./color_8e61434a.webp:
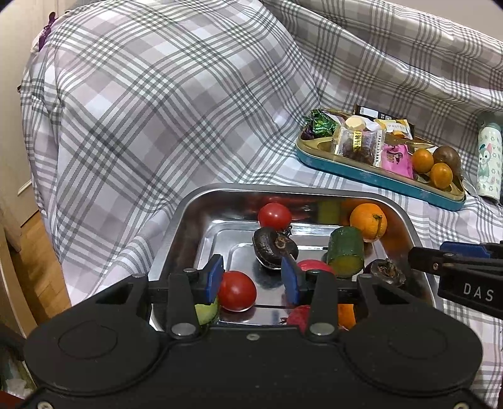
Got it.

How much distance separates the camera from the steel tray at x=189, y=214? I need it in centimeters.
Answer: approx. 23.8cm
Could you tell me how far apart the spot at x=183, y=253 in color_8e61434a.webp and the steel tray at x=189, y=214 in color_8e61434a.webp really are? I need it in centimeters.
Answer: approx. 4.4cm
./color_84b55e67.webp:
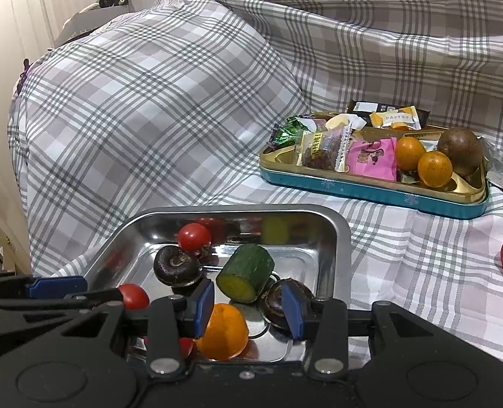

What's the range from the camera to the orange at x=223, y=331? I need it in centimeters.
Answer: approx. 16.5cm
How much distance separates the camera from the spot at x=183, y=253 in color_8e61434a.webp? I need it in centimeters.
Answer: approx. 21.3cm
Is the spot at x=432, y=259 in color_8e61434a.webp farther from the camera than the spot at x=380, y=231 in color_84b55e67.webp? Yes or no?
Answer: no
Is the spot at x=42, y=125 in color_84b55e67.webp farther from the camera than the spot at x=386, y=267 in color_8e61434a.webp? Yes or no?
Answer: yes
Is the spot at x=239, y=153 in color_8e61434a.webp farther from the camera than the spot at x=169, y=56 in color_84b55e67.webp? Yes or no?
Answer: no
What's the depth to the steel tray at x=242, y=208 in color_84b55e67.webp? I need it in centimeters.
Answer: approx. 28.0cm
